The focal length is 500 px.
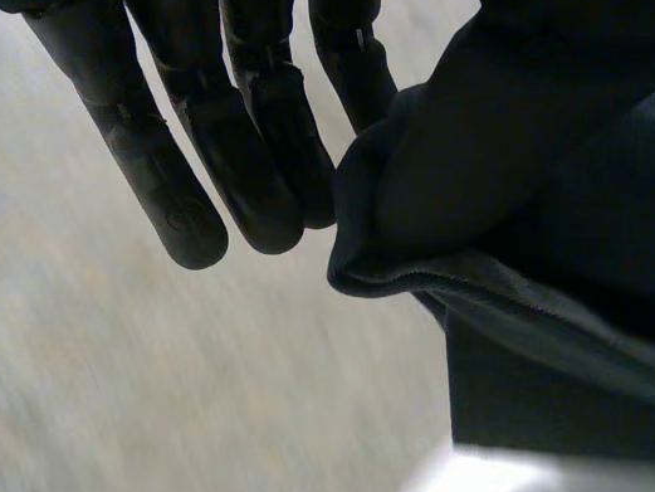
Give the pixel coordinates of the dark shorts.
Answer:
(555,268)

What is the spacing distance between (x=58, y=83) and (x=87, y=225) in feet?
0.568

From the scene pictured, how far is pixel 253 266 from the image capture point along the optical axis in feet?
1.900

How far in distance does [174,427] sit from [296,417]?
0.137 metres

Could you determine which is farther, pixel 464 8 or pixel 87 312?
pixel 464 8

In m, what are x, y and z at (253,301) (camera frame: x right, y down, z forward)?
(-0.086, 0.065, 0.574)

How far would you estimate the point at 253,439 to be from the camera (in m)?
0.554

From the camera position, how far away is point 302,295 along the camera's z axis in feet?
1.905

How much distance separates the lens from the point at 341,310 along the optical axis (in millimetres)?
583

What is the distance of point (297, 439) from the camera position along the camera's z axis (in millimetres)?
559

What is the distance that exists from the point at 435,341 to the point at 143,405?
1.129 feet

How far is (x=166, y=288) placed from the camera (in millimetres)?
566

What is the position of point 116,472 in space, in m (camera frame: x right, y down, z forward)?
(-0.233, 0.250, 0.536)

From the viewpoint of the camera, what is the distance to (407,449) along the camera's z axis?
1.870 feet

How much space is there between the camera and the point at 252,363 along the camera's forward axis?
1.853ft

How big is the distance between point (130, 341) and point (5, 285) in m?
0.152
